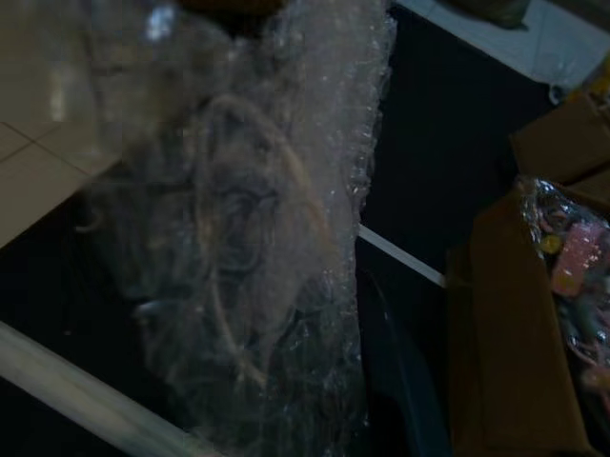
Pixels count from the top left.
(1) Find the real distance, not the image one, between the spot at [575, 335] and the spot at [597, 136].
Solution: 69.6 centimeters.
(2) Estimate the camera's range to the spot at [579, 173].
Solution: 100.5 centimeters.
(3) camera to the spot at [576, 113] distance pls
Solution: 106.9 centimeters.
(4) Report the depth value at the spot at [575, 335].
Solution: 55.3 centimeters.
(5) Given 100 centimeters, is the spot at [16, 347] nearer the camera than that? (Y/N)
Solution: Y.
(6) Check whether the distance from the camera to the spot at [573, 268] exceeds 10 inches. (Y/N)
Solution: Y.
